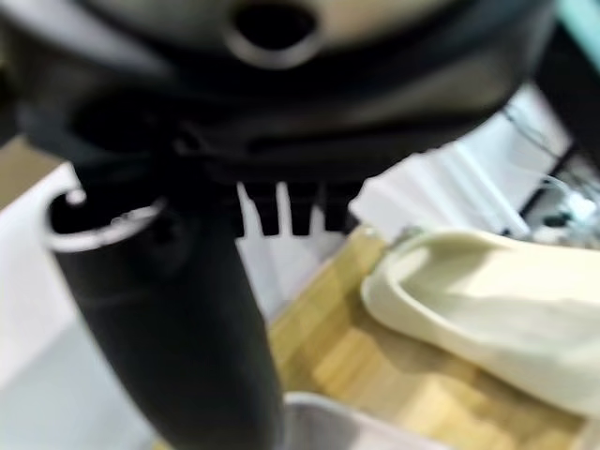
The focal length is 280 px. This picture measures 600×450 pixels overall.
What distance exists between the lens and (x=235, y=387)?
7.5cm

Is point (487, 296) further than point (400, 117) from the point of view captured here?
Yes

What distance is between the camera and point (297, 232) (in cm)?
14.9

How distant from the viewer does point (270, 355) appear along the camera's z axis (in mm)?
90

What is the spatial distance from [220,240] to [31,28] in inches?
1.80

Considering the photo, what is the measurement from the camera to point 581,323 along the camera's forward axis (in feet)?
0.475

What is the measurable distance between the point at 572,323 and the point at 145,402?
19.9 cm

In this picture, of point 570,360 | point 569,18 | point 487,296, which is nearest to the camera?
point 569,18

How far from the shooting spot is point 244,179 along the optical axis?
0.227 ft

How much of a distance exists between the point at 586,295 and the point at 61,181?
0.480 meters

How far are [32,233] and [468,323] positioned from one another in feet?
1.441

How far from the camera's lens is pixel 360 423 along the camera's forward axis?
0.200 metres

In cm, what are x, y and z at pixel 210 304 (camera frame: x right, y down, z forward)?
(-2.1, 1.6, 6.5)

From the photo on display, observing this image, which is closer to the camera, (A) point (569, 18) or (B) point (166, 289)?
(B) point (166, 289)

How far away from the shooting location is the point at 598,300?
5.76 inches

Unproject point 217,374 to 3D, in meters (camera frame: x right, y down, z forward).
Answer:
(-0.021, 0.035, 0.071)

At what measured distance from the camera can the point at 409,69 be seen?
0.042m
